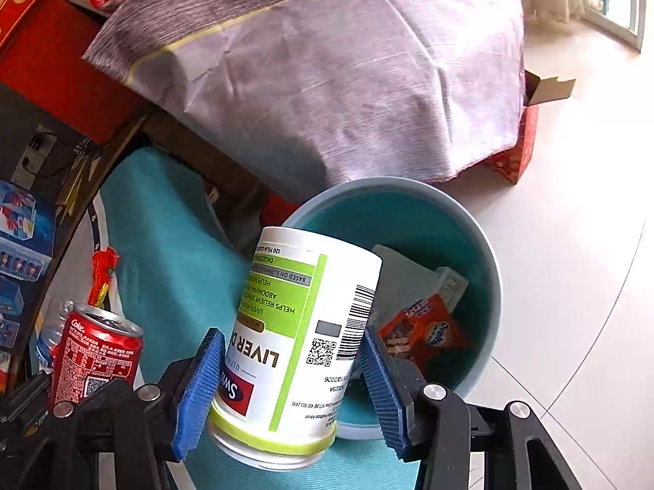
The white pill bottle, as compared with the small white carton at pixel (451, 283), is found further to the left in the image.
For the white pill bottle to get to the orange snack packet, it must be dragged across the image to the right.
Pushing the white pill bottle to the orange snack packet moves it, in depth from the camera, farther
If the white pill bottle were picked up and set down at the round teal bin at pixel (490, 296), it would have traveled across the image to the right.
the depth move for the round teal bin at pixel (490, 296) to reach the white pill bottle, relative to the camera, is closer
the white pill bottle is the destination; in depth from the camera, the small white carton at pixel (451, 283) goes closer
